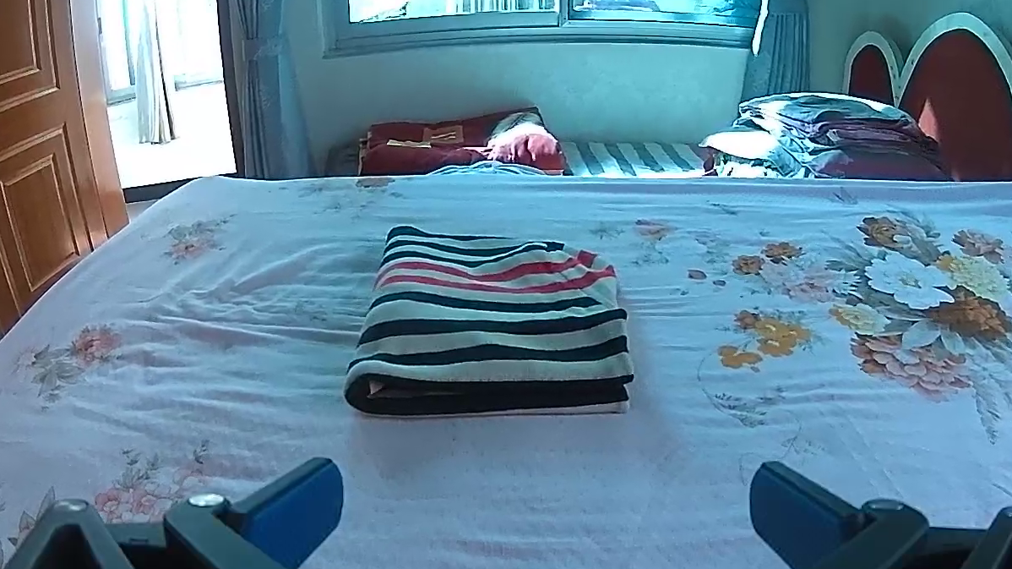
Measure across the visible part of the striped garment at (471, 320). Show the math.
True size ≈ 21.4 cm
Edge pixels: (364, 320), (627, 320)
Apparent size = 627 - 364 = 263 px
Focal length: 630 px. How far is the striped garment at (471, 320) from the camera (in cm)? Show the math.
Depth = focal length × true size / apparent size = 630 × 21.4 / 263 = 51.3 cm
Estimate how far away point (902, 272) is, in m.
0.712
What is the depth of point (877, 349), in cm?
55.8
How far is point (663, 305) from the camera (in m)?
0.633
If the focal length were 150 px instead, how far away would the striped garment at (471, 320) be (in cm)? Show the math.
Depth = focal length × true size / apparent size = 150 × 21.4 / 263 = 12.2 cm
